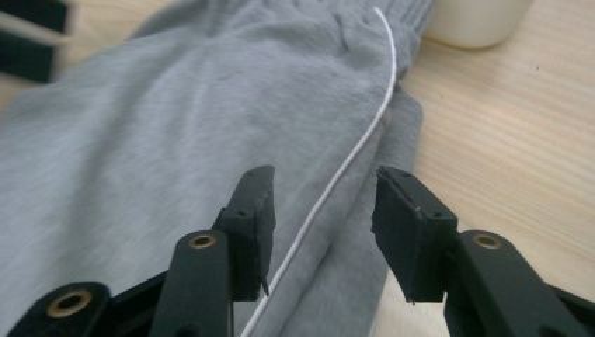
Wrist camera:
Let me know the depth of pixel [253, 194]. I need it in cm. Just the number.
8.1
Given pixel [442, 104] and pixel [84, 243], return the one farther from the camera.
pixel [442, 104]
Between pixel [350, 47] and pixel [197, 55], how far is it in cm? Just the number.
10.4
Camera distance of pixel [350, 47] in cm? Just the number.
20.2
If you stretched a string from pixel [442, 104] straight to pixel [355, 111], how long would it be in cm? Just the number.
5.9
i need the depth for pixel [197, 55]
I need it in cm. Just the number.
20.9
